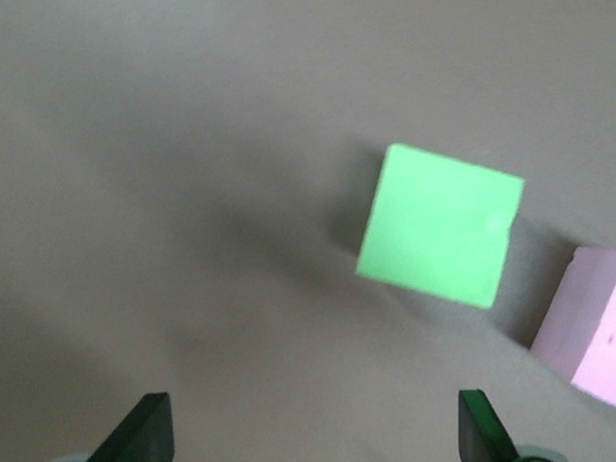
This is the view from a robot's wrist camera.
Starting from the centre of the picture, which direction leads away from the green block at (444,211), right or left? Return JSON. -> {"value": "left"}
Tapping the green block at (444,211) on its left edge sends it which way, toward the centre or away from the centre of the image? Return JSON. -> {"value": "away from the centre"}
